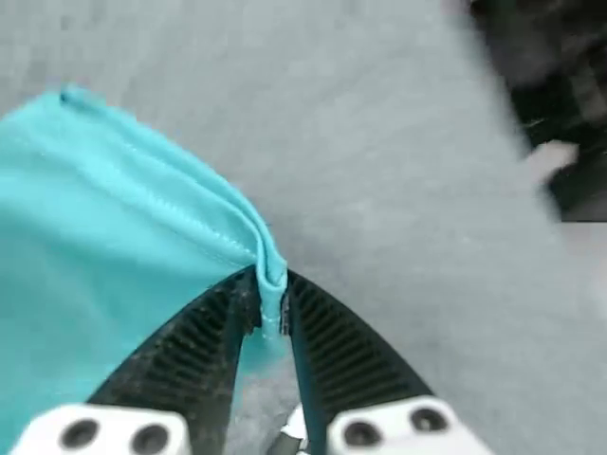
### Say how far the surface at column 458, row 172 is from the surface at column 508, row 436.
approximately 0.210 m

### Along the viewing direction, how far away is the surface at column 442, row 365?
approximately 0.317 m

### Is it the case that the surface at column 332, row 290 is closer to the camera than the surface at column 469, row 88? Answer yes or no.
yes

